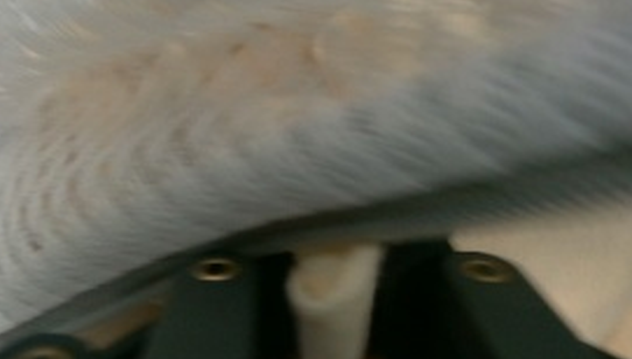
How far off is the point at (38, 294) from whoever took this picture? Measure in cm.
8.6 centimeters

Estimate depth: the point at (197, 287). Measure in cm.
6.9 centimeters

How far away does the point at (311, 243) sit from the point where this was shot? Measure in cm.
8.0 centimeters

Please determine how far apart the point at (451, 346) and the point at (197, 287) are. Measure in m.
0.035 meters

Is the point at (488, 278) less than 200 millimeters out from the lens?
yes

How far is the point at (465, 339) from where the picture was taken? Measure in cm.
6.6 centimeters

